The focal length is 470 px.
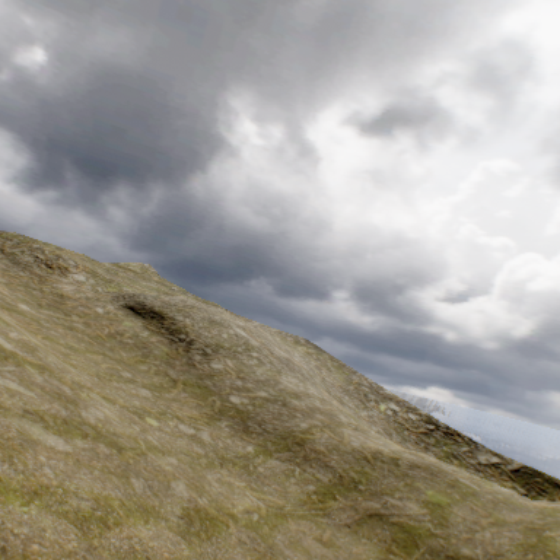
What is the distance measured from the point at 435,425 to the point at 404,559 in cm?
3011

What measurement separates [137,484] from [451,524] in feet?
37.1

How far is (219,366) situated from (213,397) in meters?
3.87

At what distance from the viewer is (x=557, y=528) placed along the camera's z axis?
54.6ft

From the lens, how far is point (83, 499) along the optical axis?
8.96m

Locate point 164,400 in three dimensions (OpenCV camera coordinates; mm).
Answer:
(-5285, 5477, 20246)

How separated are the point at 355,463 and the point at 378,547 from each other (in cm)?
479

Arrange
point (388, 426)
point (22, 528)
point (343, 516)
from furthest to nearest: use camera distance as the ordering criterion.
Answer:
1. point (388, 426)
2. point (343, 516)
3. point (22, 528)

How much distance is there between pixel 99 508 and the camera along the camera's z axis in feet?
29.7

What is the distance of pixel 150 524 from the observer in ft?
32.5

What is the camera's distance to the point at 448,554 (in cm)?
1509

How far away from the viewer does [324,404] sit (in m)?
27.0

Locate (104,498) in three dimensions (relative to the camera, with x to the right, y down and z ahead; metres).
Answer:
(-3.86, 4.79, 9.60)

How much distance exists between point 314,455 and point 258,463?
2657mm

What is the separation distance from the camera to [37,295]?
2713 centimetres

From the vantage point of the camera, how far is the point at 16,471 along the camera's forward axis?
27.2 ft

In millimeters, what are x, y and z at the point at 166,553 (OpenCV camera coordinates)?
(-2338, 5615, 9126)

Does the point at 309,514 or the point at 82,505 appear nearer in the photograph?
the point at 82,505

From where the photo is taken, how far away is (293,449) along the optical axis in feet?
64.5

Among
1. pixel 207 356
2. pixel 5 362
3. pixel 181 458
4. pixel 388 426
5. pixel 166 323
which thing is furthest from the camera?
pixel 388 426

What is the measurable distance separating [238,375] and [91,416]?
13145 mm

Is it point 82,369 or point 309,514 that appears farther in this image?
point 82,369

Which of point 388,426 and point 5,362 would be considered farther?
point 388,426
